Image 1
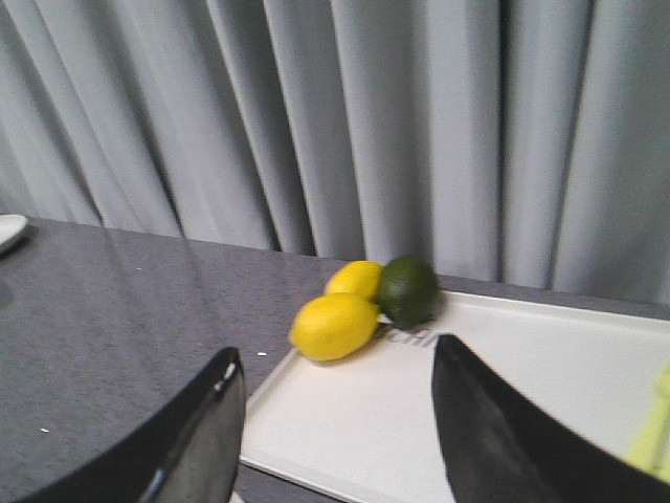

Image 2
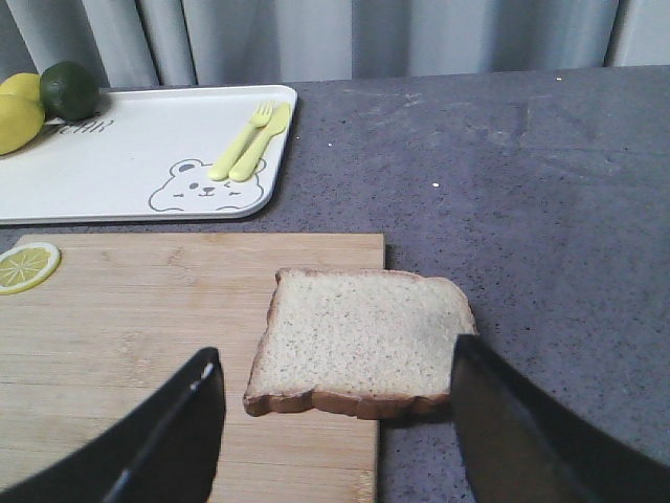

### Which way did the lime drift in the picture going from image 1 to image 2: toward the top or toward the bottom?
toward the top

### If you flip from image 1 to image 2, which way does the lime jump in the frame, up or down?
up

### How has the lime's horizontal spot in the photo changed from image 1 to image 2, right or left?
left

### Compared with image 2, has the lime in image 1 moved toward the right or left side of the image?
right

